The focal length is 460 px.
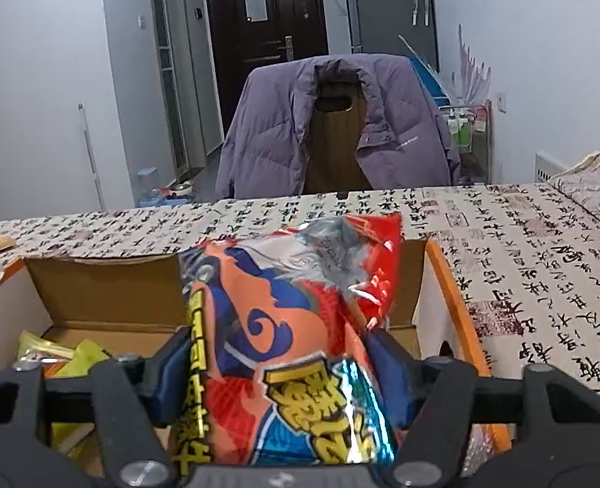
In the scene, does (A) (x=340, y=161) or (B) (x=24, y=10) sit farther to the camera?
(B) (x=24, y=10)

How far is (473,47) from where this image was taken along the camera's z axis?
6.428 ft

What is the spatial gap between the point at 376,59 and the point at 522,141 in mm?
757

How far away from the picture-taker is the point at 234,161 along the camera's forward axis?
119.7 centimetres

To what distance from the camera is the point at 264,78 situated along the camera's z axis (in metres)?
1.161

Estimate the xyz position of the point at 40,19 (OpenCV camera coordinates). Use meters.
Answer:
(-1.623, -1.403, 2.340)

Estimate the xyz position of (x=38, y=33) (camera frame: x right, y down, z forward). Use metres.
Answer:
(-1.640, -1.321, 2.373)

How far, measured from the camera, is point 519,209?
524 mm

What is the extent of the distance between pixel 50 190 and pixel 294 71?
2334 millimetres

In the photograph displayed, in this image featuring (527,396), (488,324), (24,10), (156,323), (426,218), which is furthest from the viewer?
(24,10)

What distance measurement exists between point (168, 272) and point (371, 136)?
882 mm

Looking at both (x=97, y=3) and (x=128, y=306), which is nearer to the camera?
(x=128, y=306)

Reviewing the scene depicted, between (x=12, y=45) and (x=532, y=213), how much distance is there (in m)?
3.127

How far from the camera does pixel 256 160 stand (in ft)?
3.819

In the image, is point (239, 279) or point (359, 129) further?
point (359, 129)

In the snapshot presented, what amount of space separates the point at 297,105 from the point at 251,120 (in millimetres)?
130

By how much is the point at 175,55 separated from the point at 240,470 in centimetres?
411.9

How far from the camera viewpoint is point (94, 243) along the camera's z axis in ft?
1.844

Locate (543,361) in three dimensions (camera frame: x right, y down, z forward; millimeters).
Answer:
(163, 79, 274)

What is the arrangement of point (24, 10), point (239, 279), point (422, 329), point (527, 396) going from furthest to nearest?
point (24, 10)
point (422, 329)
point (239, 279)
point (527, 396)

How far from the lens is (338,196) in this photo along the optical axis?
62.9 cm

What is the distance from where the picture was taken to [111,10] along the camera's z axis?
2434mm

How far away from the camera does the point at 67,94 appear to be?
253.5 cm
